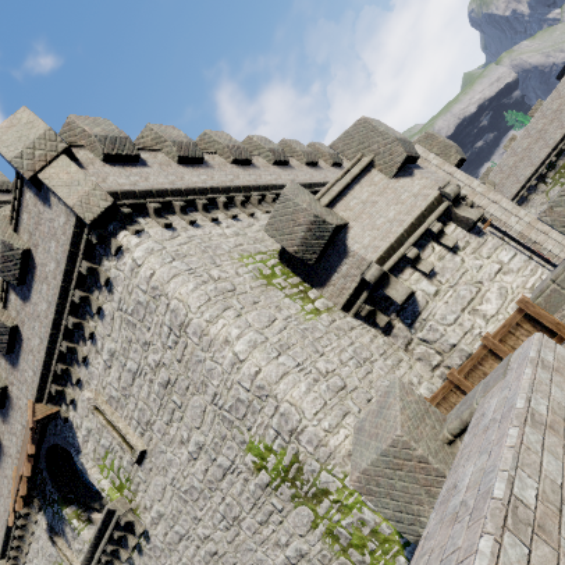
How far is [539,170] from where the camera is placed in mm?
36418

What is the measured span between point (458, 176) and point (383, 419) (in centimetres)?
1323

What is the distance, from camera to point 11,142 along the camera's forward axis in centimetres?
1145

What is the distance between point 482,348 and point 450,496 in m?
6.97

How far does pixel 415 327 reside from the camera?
12518 millimetres

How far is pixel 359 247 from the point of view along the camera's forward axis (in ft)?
41.3

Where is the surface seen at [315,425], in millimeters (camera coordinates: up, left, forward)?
(-3018, -673, 9204)

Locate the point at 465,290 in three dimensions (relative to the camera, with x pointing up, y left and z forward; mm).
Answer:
(-247, -4948, 12425)

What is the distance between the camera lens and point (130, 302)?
11.4 metres

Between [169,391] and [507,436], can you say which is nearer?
[507,436]

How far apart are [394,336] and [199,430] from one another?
606cm

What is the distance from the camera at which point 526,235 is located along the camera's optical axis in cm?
1400

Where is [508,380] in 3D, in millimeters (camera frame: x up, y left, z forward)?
(-1212, -2745, 5500)

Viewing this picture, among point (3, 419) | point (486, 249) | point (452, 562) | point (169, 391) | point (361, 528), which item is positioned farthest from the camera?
point (3, 419)

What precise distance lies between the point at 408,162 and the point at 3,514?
21.7 m

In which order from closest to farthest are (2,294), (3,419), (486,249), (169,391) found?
(169,391)
(486,249)
(2,294)
(3,419)

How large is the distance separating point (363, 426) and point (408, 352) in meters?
5.77

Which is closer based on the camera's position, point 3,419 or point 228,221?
point 228,221

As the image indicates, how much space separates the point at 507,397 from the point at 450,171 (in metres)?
14.3

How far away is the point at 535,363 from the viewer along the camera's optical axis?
5355 millimetres

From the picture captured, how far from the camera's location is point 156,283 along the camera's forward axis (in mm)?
10812

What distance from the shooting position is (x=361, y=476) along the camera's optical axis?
660 cm
